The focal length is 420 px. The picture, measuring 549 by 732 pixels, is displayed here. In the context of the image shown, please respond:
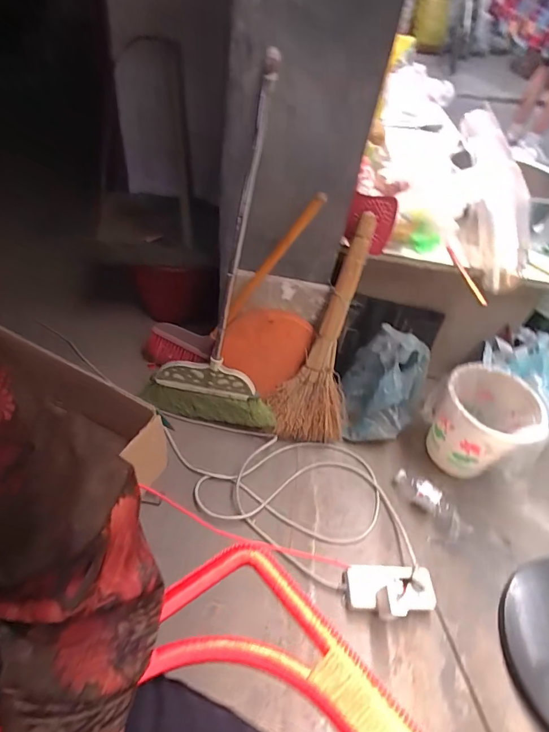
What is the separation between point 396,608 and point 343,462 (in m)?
0.35

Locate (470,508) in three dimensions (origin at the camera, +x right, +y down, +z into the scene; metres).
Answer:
(0.492, 0.359, 1.049)

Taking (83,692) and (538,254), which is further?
(538,254)

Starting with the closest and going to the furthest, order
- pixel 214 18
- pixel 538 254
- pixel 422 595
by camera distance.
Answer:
1. pixel 214 18
2. pixel 422 595
3. pixel 538 254

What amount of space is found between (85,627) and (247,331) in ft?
2.53

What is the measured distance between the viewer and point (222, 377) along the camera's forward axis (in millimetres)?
993

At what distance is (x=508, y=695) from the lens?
781mm

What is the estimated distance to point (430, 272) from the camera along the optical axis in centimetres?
100.1

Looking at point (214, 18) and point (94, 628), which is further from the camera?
point (214, 18)

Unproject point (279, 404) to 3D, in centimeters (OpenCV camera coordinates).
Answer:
(1.2, 9.5, 102.7)

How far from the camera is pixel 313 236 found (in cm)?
93.1

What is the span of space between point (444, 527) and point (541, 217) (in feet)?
2.84

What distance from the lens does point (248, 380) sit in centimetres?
98.8

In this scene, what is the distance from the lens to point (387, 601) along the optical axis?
2.609 ft

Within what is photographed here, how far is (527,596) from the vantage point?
39.03 inches

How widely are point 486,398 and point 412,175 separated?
2.551ft

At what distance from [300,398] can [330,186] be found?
478 mm

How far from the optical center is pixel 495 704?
770 mm

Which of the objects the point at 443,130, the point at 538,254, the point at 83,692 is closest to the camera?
the point at 83,692

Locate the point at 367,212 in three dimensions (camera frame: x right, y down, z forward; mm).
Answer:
(204, -338, 916)

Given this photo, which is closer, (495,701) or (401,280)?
(495,701)

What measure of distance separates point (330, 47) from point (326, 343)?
55.9cm

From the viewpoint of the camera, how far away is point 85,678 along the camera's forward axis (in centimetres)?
26.3
